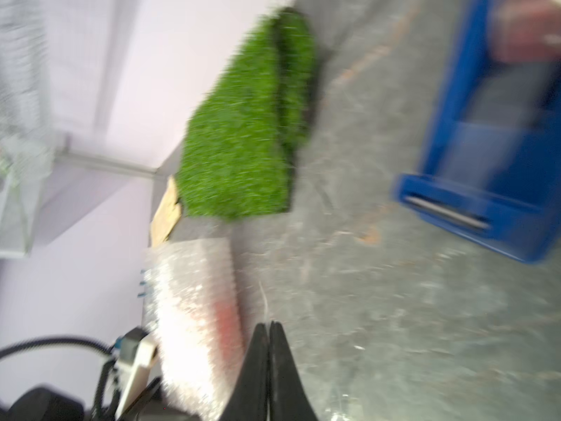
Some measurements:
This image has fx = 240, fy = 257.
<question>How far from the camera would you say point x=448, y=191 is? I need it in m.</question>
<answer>approximately 0.106 m</answer>
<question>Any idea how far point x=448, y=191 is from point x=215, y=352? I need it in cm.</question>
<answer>approximately 27.9 cm</answer>
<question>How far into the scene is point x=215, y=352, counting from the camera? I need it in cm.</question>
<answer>approximately 27.7 cm</answer>
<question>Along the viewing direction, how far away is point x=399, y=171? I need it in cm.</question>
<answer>approximately 18.6 cm</answer>
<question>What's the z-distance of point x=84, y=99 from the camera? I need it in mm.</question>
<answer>approximately 494 mm</answer>
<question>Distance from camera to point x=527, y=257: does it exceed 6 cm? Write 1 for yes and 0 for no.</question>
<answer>1</answer>
